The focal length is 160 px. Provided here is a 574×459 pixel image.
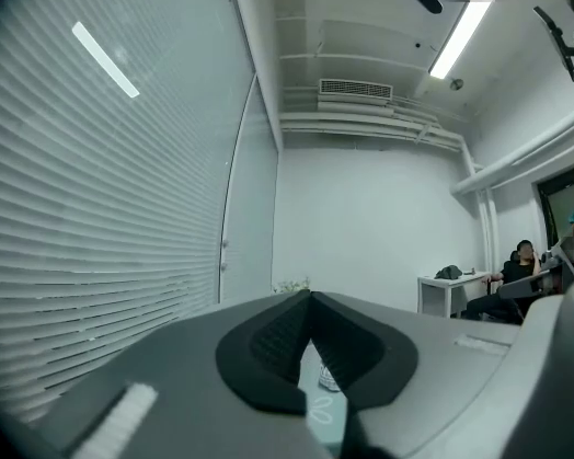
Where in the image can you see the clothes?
(330, 378)

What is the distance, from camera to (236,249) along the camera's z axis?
906 millimetres

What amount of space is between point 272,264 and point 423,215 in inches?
88.17

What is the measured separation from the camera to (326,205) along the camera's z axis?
6.783ft

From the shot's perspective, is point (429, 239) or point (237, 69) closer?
point (237, 69)

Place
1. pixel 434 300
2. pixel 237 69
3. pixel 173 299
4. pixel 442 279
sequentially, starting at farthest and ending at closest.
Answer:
pixel 434 300 → pixel 442 279 → pixel 237 69 → pixel 173 299

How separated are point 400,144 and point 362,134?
34.23 inches

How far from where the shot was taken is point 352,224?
2.015 m

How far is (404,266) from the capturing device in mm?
1892

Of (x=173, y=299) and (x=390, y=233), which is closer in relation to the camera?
(x=173, y=299)

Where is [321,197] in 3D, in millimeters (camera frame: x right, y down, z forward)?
(447, -414, 2086)

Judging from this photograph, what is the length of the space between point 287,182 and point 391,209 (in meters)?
1.496

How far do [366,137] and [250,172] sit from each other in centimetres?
214.8

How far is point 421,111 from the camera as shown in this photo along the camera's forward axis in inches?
63.08

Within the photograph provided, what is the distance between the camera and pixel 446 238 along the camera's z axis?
185.9 centimetres

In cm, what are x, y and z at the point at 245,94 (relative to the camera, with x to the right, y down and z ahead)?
(-28.2, -83.2, 83.7)

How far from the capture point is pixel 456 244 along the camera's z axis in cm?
182.5

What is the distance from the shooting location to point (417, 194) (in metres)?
1.987
